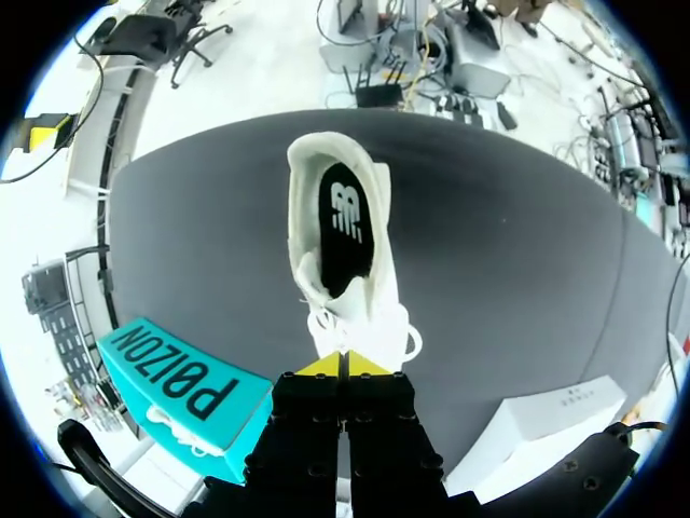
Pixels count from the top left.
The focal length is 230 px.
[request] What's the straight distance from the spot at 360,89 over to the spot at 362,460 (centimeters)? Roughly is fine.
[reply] about 109cm
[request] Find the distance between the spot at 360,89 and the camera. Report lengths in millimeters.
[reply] about 765mm
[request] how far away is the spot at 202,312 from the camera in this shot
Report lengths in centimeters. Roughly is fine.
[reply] about 33cm
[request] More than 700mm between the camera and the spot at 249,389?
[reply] nope
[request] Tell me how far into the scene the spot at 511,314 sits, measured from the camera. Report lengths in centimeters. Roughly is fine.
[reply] about 24cm
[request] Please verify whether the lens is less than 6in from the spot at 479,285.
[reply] nope
